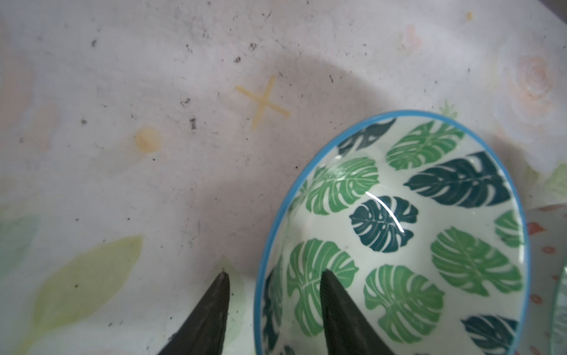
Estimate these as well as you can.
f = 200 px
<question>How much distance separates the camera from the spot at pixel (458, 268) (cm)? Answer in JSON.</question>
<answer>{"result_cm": 10.3}</answer>
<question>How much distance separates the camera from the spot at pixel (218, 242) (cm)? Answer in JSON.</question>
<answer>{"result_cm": 10.9}</answer>
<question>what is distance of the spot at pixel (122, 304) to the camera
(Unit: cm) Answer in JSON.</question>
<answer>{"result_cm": 9.8}</answer>
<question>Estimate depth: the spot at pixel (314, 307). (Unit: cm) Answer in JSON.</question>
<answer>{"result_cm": 10.7}</answer>
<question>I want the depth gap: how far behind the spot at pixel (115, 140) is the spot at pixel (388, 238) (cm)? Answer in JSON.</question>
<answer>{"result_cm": 2.5}</answer>
